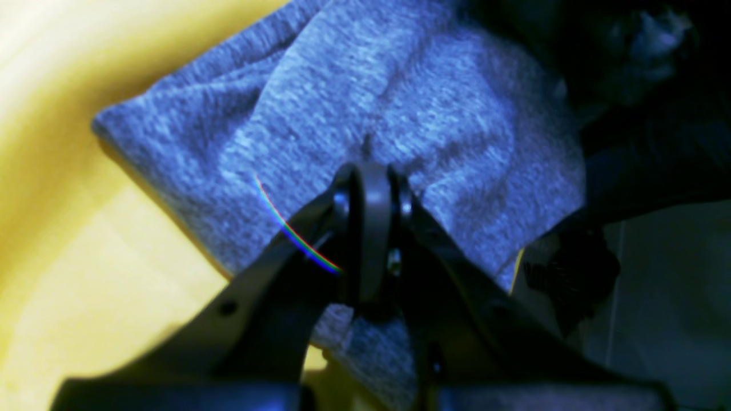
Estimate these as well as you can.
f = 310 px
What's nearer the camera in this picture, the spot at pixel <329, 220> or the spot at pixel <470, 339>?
The spot at pixel <470, 339>.
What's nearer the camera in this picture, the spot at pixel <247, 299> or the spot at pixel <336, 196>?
The spot at pixel <247, 299>.
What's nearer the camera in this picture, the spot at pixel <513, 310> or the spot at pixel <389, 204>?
The spot at pixel <513, 310>.
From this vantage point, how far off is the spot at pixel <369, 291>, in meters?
0.099 m.
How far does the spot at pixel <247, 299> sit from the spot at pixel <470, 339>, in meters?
0.045 m.
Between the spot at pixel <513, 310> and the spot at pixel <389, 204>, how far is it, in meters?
0.044 m.
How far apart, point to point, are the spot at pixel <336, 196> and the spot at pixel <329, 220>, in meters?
0.008 m.
